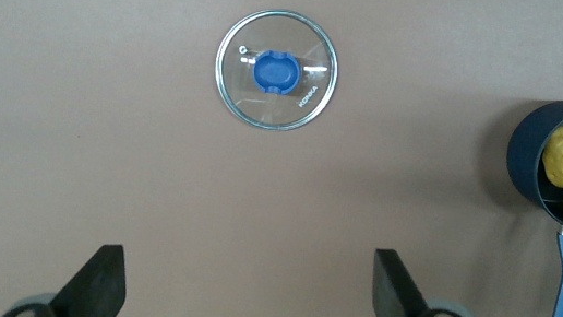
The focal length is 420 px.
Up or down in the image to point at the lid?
up
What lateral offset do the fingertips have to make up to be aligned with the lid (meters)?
right: 0.010 meters
